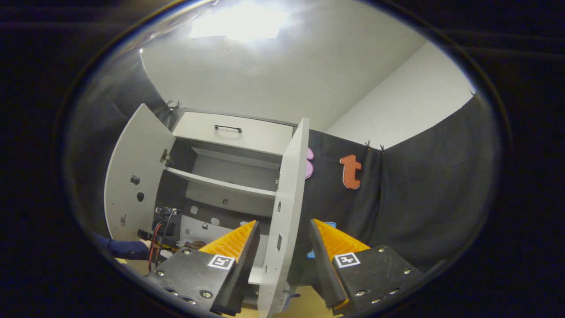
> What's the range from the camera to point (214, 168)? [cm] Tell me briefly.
The estimated depth of point (214, 168) from the camera is 73.3 centimeters.
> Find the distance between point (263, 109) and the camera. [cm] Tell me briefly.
Point (263, 109) sits 258.0 centimeters from the camera.
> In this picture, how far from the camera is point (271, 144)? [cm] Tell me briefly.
The z-distance from the camera to point (271, 144) is 52.7 centimeters.
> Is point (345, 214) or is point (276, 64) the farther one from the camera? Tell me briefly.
Looking at point (345, 214) and point (276, 64), the one further back is point (276, 64).
